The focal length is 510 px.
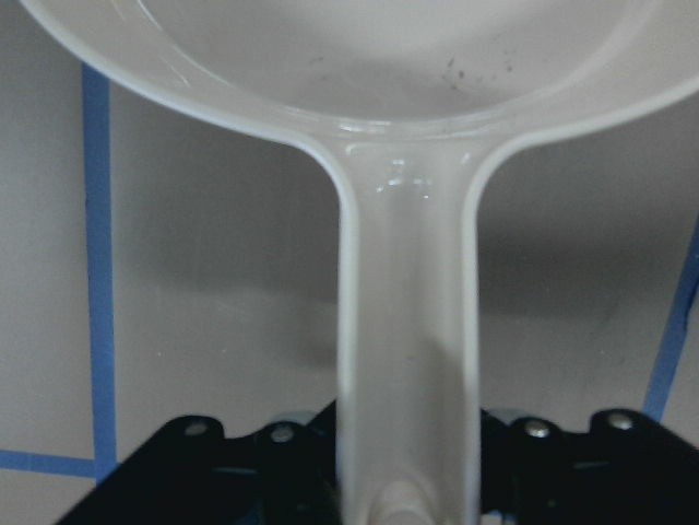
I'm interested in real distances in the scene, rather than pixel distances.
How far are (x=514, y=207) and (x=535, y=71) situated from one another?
0.05 m

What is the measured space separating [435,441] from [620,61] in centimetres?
12.8

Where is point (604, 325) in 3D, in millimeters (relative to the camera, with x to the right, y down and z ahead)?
(102, 27, 212)

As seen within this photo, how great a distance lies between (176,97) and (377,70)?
66 millimetres

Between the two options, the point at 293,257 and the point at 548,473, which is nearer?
the point at 548,473

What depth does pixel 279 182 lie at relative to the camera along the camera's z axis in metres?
0.20

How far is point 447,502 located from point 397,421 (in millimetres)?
23

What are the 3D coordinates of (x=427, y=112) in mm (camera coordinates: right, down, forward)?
(23, -50, 173)

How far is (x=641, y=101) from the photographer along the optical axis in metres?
0.14

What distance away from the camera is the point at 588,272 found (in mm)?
206

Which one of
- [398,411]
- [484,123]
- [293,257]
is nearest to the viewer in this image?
[398,411]

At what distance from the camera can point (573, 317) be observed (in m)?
0.21

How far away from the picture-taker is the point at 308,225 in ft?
0.66

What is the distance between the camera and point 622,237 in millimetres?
202

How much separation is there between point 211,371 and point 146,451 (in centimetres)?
11.9

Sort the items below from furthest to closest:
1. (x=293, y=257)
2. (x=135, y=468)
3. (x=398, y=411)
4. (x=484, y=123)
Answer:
(x=293, y=257), (x=484, y=123), (x=398, y=411), (x=135, y=468)

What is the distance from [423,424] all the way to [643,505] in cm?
5.5

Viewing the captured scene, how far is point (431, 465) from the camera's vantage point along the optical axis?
13.1cm

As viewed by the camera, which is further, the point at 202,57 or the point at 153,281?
the point at 153,281

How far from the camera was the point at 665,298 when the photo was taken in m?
0.21

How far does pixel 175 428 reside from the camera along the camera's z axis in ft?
0.35

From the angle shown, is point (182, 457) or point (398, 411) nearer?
point (182, 457)

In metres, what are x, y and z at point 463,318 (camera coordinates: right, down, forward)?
(0.028, 0.015, 0.134)
